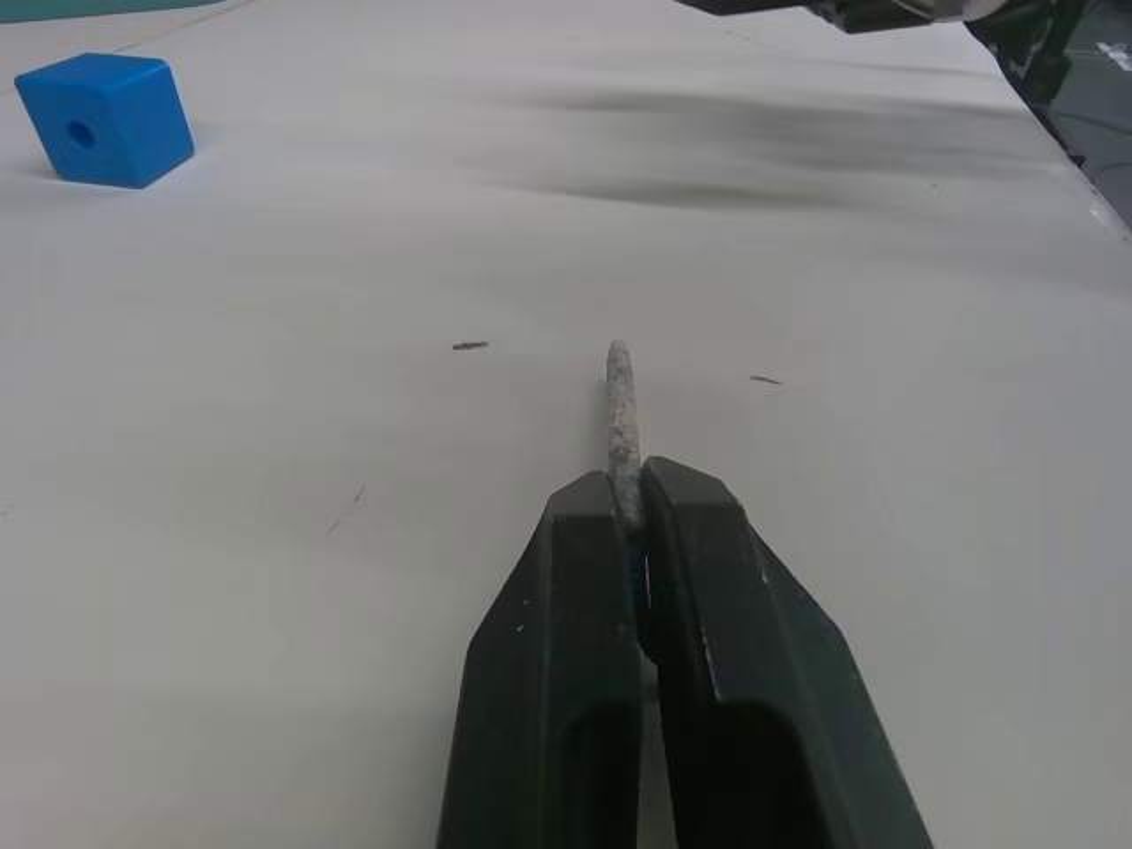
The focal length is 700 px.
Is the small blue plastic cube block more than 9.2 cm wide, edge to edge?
no

